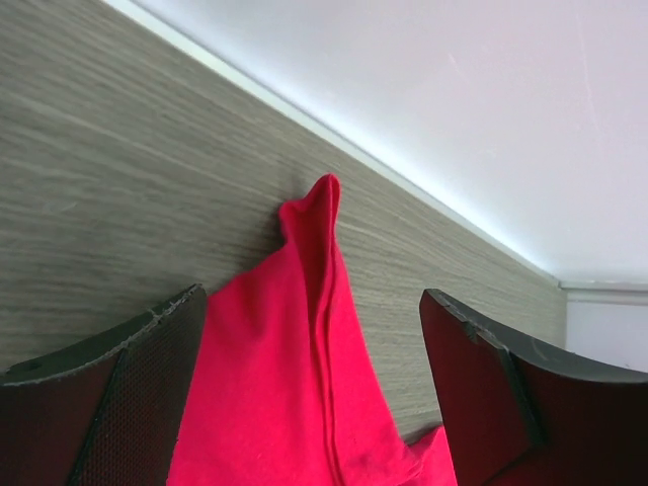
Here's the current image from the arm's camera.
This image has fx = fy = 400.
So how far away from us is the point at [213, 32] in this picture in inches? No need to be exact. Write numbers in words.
six inches

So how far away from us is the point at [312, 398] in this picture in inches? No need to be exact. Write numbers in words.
seven inches

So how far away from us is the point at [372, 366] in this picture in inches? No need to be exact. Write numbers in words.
nine inches

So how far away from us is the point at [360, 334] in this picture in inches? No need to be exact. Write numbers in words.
eight inches

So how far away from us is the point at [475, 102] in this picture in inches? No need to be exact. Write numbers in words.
seven inches

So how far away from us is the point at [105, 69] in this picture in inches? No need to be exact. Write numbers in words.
five inches

